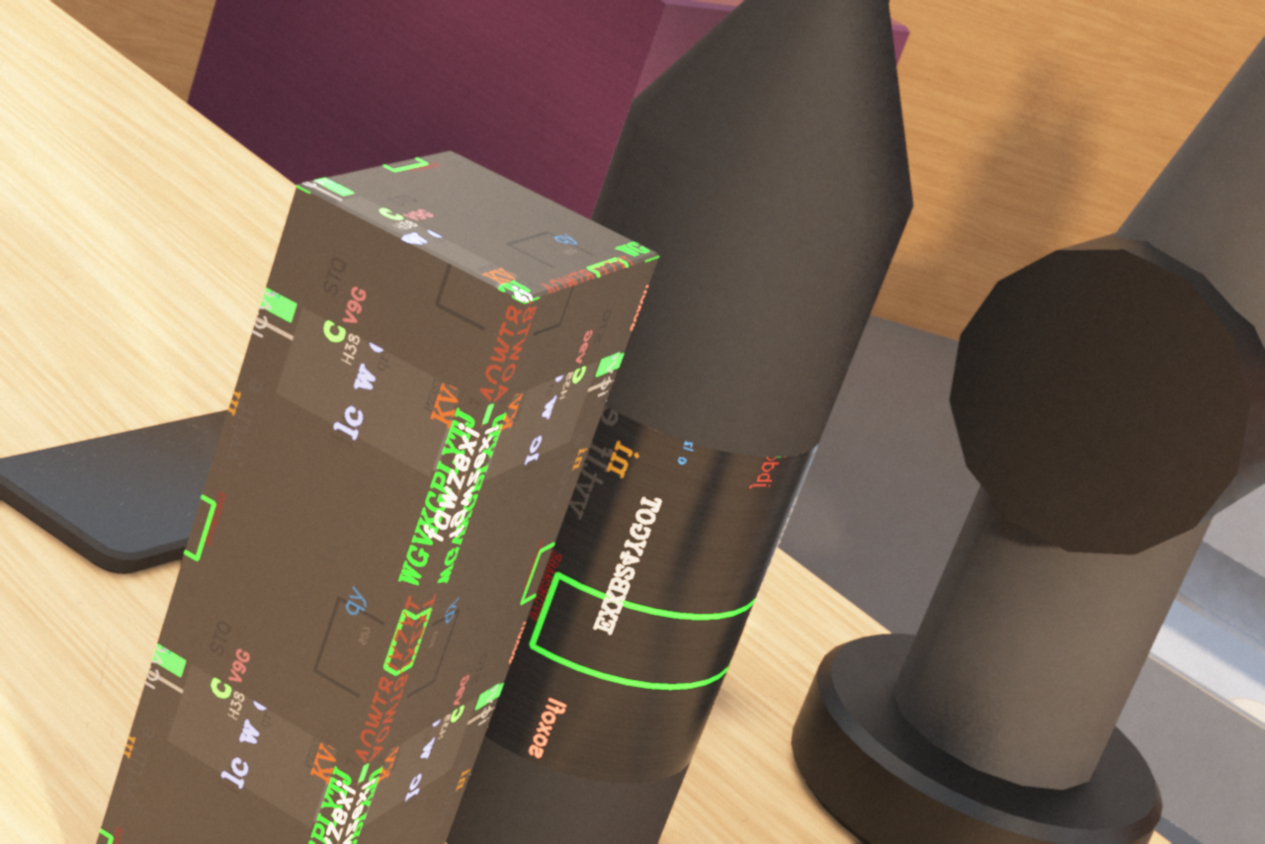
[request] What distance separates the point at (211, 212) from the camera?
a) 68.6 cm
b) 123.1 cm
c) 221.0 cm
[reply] b
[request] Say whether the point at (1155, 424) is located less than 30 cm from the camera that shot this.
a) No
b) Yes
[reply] a
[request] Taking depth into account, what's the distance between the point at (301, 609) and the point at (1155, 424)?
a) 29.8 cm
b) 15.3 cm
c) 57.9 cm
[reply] a
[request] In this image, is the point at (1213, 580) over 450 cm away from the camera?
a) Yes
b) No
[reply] b
